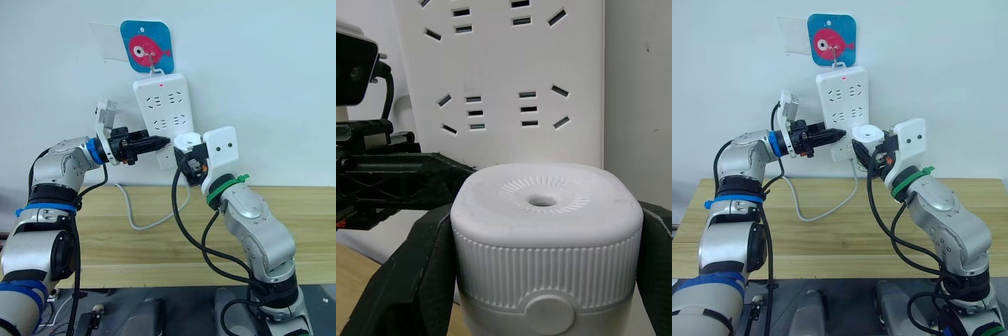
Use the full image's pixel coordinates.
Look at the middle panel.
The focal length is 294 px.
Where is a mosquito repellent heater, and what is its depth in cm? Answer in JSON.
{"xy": [547, 248], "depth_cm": 7.0}
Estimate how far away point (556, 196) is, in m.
0.093
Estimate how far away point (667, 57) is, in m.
0.154
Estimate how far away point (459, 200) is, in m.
0.086
